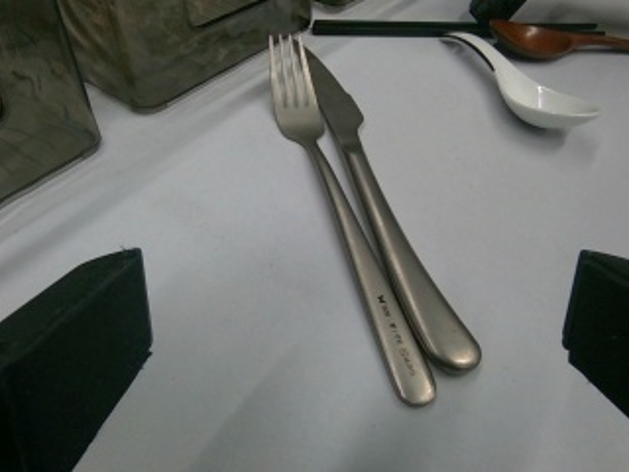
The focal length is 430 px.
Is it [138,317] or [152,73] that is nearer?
[138,317]

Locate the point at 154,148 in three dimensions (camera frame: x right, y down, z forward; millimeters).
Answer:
(-75, -41, 199)

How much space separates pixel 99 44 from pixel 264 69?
3.55 inches

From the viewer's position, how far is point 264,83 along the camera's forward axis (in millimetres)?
244

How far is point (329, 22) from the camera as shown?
0.293 meters

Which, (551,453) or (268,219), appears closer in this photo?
(551,453)

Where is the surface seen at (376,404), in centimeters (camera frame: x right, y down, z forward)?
(1.9, 5.3, 13.3)

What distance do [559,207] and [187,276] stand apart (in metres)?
0.171

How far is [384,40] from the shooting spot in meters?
0.295

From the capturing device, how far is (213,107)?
225mm

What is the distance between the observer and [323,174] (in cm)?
19.4

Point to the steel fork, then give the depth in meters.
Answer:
(335, 197), 0.184 meters

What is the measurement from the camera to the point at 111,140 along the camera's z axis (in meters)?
0.200

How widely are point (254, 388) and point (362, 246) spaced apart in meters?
0.067

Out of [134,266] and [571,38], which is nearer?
[134,266]

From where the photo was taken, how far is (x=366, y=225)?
183 millimetres

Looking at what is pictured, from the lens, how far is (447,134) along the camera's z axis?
0.230 m

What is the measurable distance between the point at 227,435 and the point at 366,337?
55mm
